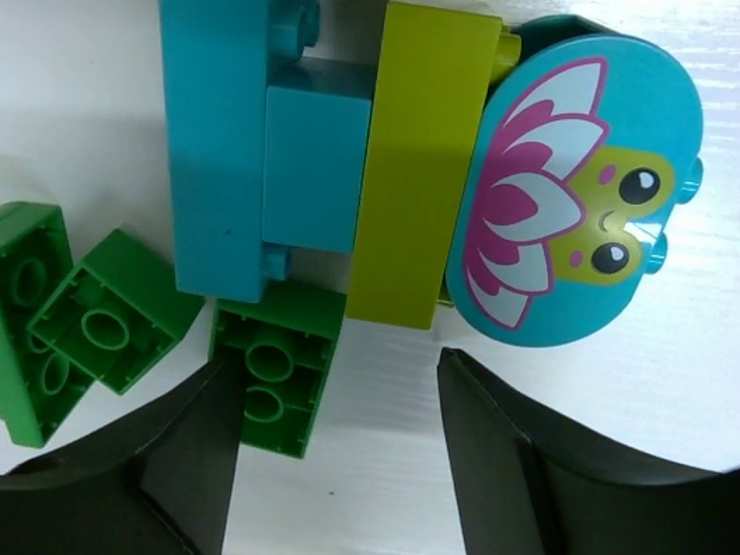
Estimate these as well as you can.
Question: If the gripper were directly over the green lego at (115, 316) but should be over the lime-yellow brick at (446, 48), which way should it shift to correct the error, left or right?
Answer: right

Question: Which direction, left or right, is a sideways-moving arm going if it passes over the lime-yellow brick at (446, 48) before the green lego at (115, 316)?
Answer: left

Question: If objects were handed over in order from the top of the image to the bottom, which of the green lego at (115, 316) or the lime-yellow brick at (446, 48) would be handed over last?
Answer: the green lego

